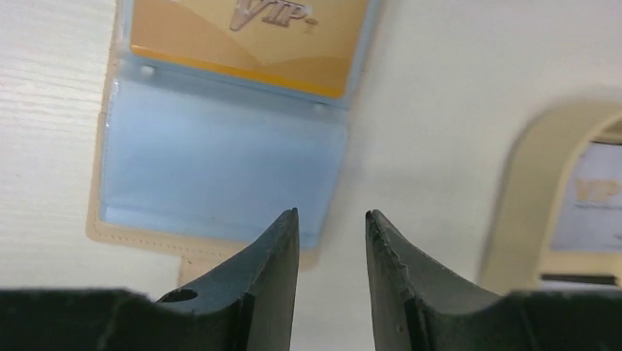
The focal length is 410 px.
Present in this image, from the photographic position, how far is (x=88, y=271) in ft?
0.630

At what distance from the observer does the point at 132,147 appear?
0.586ft

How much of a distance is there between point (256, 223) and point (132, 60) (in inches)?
3.44

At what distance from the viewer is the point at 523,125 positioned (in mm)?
200

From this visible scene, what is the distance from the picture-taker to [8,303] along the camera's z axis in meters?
0.035

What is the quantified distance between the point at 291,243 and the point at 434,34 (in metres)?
0.121

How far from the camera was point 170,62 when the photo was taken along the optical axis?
16.2cm

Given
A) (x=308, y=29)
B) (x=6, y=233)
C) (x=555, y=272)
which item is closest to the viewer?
(x=308, y=29)

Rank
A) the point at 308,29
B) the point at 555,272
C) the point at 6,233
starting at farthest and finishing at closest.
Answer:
the point at 555,272 → the point at 6,233 → the point at 308,29

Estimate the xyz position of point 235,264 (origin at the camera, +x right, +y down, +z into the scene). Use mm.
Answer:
(-17, 20, 95)

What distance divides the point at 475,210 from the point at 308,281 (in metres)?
0.094

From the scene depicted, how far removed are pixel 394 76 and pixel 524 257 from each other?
103 millimetres

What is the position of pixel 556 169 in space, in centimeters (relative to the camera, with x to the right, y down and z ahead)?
(10.4, -0.3, 16.7)

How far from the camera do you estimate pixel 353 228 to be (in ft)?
0.667

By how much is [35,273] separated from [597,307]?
217 millimetres

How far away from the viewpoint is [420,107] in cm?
19.0

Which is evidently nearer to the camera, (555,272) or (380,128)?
(380,128)

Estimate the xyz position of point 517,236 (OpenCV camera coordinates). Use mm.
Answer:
(99, 29, 189)

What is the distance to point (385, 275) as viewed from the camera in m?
0.090

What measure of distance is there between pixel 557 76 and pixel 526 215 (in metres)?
0.072

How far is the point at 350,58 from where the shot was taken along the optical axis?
165mm

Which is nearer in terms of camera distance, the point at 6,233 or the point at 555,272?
the point at 6,233
